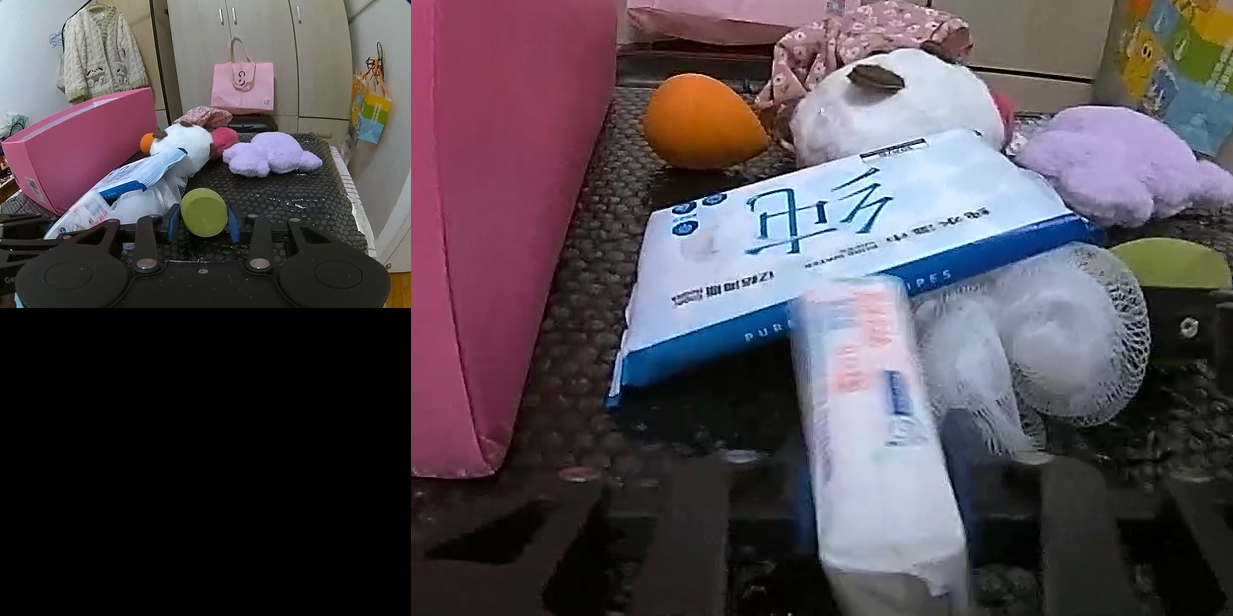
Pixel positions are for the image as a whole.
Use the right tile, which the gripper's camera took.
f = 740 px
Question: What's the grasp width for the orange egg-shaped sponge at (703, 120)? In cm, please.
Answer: 4.4 cm

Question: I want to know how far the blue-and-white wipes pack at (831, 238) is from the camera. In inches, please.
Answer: 7.4 in.

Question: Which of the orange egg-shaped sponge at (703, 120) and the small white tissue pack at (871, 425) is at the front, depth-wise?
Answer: It's the small white tissue pack.

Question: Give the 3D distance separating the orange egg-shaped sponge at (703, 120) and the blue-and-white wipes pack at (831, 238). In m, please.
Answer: Roughly 0.123 m in a straight line.

